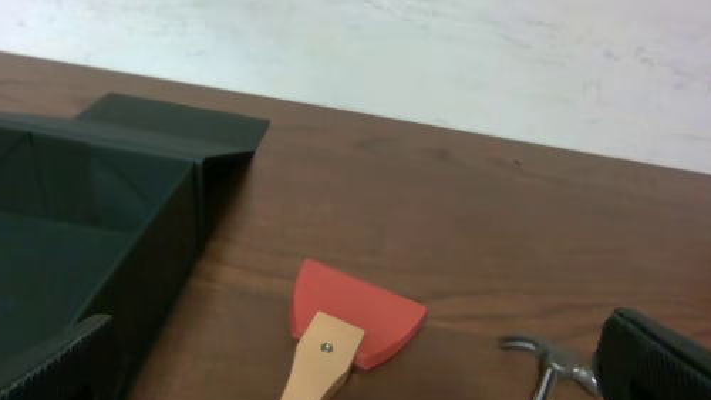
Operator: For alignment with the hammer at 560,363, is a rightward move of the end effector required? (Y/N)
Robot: Y
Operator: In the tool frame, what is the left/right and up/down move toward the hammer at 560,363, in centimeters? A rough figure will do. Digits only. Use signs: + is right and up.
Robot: 15, -17
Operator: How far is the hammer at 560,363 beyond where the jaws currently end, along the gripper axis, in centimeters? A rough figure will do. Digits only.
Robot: 16
